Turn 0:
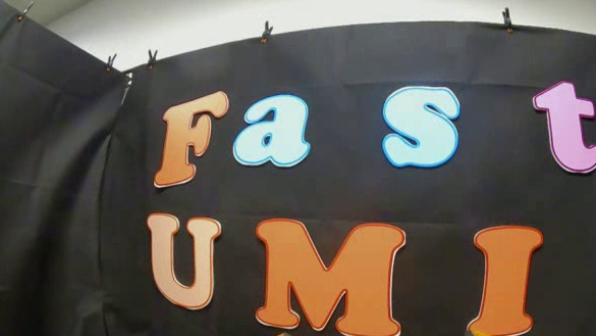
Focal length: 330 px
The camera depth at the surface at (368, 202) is 722 millimeters.
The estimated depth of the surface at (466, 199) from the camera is 644 millimeters.
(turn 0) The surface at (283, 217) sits 783 millimeters from the camera.
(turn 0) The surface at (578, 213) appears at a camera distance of 536 millimeters.
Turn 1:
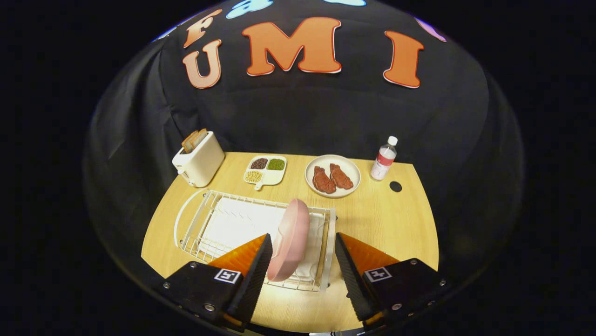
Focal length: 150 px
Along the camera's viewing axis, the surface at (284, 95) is 504 millimeters out.
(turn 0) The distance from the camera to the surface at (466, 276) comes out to 587 millimeters.
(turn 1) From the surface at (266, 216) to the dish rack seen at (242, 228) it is 85 millimeters.
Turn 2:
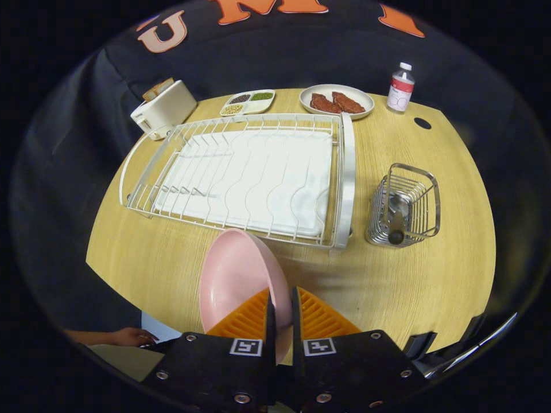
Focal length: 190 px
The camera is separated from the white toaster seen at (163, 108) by 384 millimeters.
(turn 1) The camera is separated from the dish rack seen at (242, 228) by 373 millimeters.
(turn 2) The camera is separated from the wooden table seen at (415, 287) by 194 millimeters.
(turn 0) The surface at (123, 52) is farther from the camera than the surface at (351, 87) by 752 millimeters.
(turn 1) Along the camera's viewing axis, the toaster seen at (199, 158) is 435 millimeters out.
